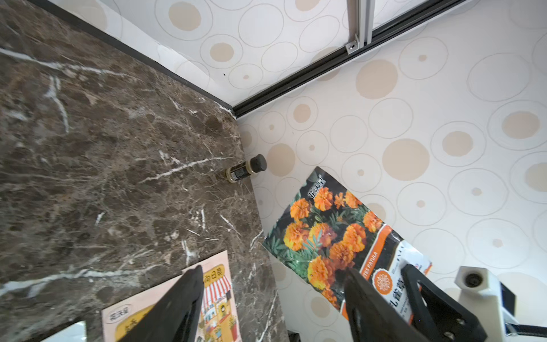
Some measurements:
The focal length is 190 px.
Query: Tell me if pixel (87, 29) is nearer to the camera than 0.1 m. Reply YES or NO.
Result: NO
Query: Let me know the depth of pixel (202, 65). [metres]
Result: From where the picture was taken, pixel (202, 65) is about 0.49 m away.
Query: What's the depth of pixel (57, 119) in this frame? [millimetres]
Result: From where the picture was taken, pixel (57, 119) is about 231 mm away.
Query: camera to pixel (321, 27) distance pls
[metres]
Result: The depth of pixel (321, 27) is 0.47 m.
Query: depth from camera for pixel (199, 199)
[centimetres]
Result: The distance between the lens and pixel (199, 199) is 40 cm.
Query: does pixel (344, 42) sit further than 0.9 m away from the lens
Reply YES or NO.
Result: NO
